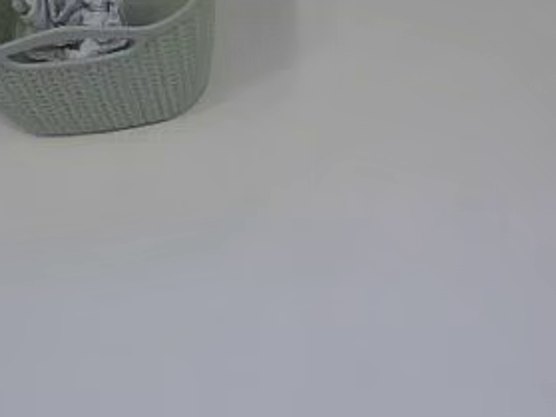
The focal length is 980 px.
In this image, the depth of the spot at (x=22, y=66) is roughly 51.6 centimetres.
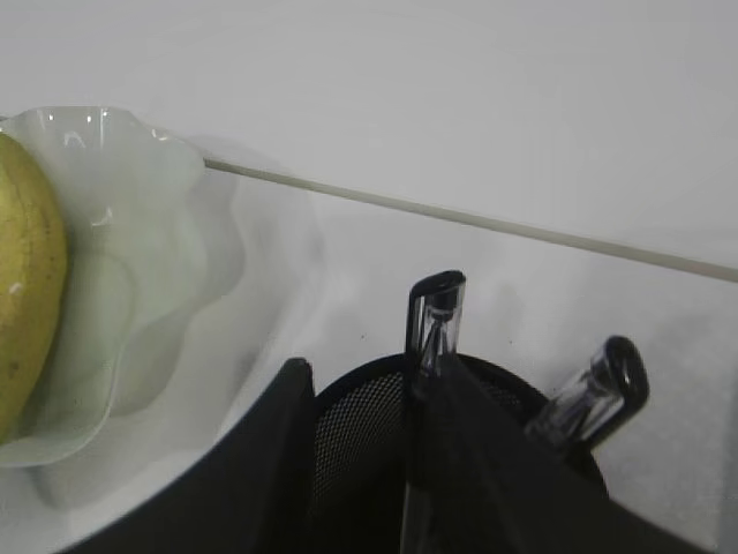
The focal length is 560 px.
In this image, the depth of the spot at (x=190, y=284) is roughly 26.5 centimetres.
